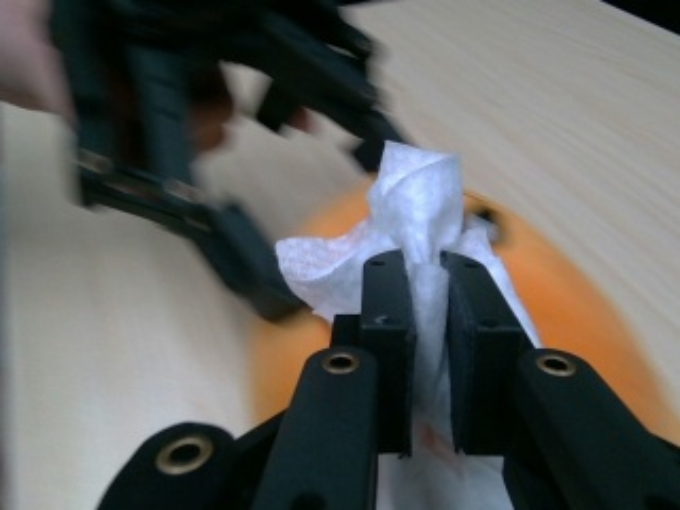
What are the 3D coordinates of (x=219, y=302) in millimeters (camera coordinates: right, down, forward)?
(-60, 24, 236)

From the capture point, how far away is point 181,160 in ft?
0.43

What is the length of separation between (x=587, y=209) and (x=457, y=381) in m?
0.24

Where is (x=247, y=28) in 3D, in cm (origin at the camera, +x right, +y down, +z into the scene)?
(-3.2, -7.8, 16.1)

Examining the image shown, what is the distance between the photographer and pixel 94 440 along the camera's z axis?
19.2cm

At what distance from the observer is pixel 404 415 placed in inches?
2.88

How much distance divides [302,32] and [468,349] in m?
0.14

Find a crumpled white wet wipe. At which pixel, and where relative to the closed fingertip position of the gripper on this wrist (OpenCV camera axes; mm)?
[417,226], offset (-2, -12, -21)

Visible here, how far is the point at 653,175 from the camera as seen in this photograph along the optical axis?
0.963 ft

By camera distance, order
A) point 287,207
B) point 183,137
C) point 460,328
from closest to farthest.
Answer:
point 460,328
point 183,137
point 287,207

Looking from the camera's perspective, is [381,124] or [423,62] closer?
[381,124]

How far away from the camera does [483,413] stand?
2.82 inches

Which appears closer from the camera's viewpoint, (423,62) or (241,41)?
(241,41)

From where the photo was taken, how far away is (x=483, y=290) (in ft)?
0.27

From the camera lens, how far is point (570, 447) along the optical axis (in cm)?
4.9

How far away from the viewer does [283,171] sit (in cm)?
30.6

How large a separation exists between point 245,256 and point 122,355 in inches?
4.86

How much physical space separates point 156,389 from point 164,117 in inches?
4.91
